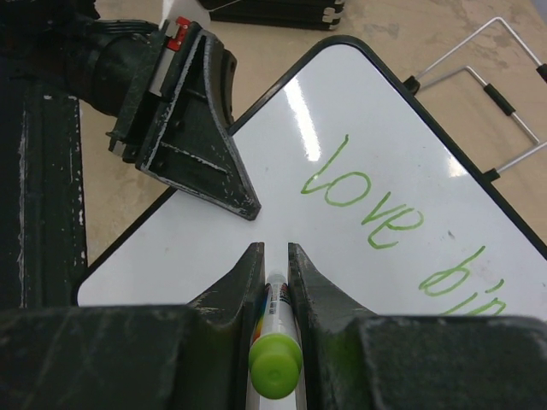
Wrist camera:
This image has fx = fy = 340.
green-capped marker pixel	(275, 360)
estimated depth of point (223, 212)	25.3 cm.
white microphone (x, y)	Not in frame.
